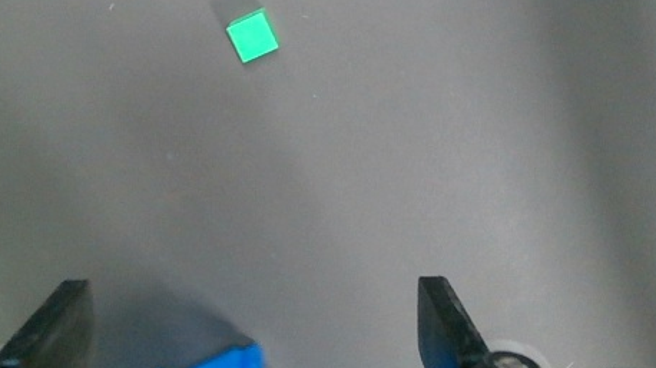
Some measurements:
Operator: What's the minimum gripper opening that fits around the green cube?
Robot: about 3.7 cm
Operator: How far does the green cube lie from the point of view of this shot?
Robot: about 50.8 cm
